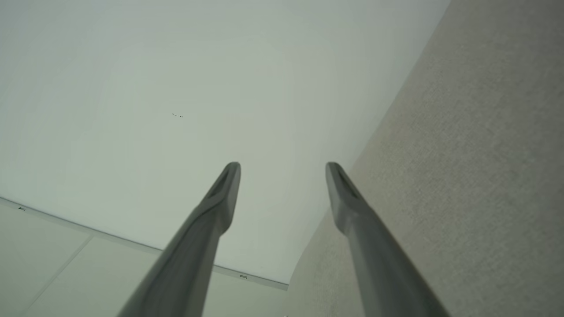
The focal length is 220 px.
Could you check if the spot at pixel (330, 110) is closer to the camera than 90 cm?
yep

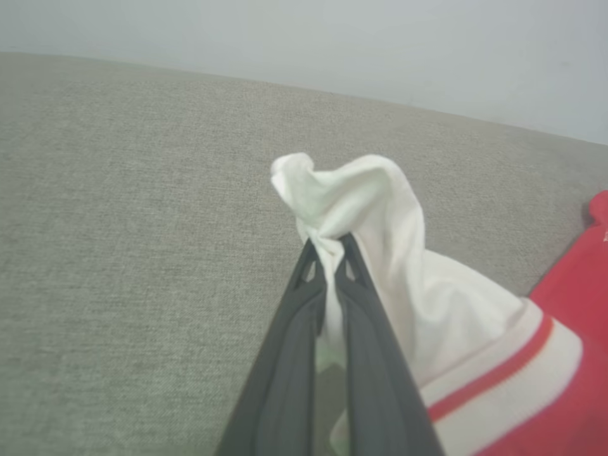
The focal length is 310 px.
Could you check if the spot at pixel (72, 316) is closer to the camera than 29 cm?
yep

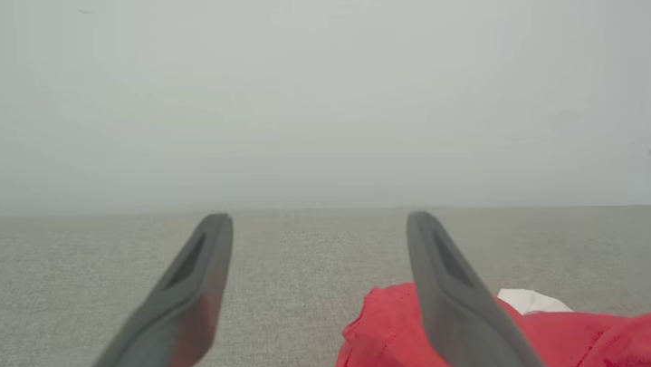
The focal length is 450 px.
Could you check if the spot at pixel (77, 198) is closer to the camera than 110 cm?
yep

